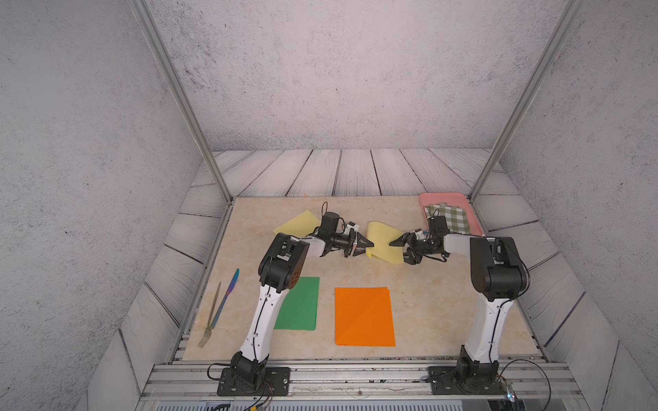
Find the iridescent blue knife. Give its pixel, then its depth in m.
(232, 284), 0.949 m
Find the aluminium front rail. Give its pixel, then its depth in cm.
(318, 385), 74.1 cm
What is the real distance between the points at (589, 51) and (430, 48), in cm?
40.6
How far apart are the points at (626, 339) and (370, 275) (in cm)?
66.9
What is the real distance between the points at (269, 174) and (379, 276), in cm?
65.9
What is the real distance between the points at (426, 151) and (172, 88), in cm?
96.4
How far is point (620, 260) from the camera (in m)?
0.620
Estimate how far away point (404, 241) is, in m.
0.941
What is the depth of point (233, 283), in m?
0.949
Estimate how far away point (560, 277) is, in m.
0.793
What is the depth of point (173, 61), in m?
0.825
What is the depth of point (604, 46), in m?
0.653
